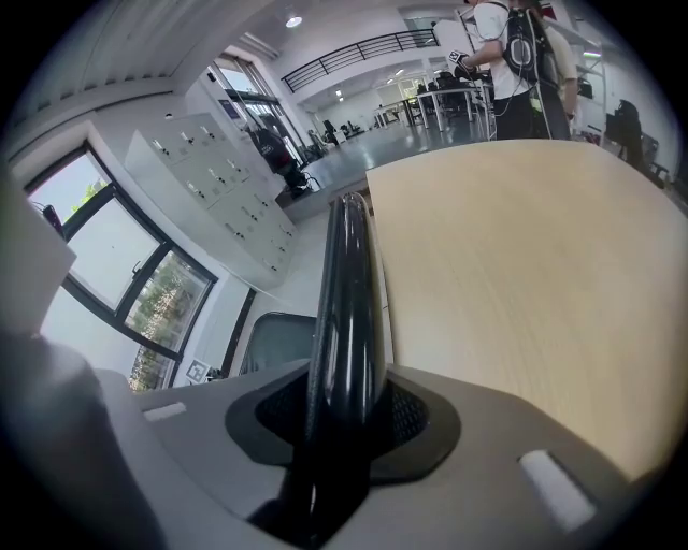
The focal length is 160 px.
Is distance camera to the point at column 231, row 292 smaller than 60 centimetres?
Nope

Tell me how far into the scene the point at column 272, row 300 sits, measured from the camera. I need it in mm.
The point at column 272, row 300 lies at roughly 1539 millimetres from the camera.

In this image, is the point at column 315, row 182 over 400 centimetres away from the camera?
Nope

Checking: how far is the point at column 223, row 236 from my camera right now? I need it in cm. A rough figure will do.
The z-distance from the camera to the point at column 223, row 236 is 114 centimetres.

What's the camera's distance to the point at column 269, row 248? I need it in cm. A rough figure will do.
Looking through the camera, the point at column 269, row 248 is about 153 centimetres away.

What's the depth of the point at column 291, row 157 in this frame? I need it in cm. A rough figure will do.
In camera coordinates, the point at column 291, row 157 has a depth of 188 centimetres.

